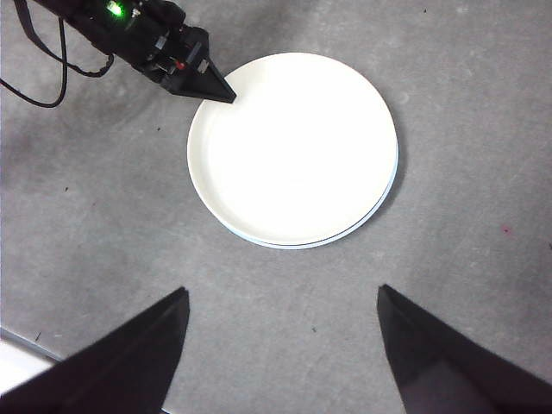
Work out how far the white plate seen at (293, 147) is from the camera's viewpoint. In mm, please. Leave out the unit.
414

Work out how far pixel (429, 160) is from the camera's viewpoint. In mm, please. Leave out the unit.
389

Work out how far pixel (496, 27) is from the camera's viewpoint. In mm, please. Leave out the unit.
438

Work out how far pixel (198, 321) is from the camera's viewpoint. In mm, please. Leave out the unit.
359

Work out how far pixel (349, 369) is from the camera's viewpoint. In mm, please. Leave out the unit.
325

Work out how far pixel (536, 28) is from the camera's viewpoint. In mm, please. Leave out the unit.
430

